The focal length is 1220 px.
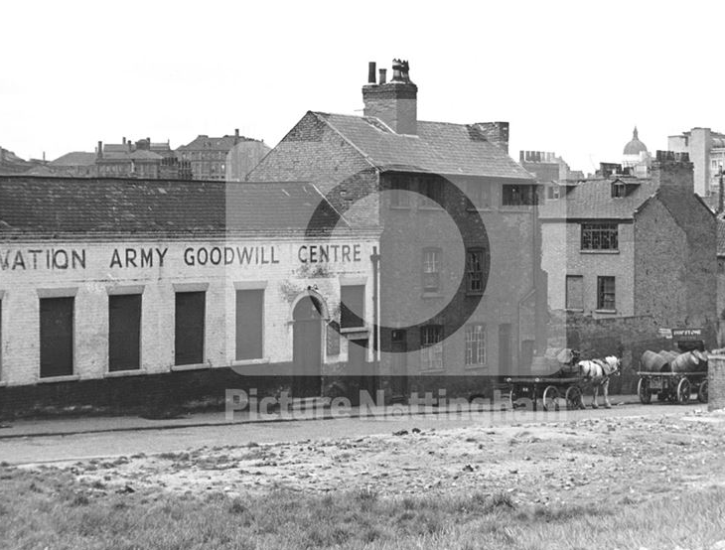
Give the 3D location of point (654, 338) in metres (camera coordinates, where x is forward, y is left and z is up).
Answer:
(47.47, -11.45, -2.47)

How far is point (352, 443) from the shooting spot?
26.6 m

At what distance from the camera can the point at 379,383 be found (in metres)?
37.1

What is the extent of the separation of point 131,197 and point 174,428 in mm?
6820

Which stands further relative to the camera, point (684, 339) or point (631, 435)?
point (684, 339)

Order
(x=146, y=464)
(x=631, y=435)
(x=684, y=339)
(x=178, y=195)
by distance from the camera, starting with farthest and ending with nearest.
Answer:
(x=684, y=339) > (x=178, y=195) > (x=631, y=435) > (x=146, y=464)

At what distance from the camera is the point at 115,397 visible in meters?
31.1

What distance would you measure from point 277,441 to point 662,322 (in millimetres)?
30881

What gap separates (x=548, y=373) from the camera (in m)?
37.7

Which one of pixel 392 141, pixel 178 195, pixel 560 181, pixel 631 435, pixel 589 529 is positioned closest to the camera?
pixel 589 529

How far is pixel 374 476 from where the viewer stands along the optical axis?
22.3m

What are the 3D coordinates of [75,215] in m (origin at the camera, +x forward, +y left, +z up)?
(30.95, 7.22, 1.49)

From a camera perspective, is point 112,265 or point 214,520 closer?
point 214,520

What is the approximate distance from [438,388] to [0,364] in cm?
1492

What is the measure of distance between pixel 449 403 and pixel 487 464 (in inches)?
569

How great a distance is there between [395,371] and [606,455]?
43.7 ft

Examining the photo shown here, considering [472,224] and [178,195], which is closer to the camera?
[178,195]

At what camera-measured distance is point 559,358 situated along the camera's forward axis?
37526 millimetres

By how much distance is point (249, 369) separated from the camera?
112 feet

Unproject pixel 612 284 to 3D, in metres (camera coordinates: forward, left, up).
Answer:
(56.74, -11.68, -0.44)

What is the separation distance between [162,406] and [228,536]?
52.7ft

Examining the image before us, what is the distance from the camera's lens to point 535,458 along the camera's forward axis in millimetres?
24586

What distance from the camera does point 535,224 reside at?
143 ft
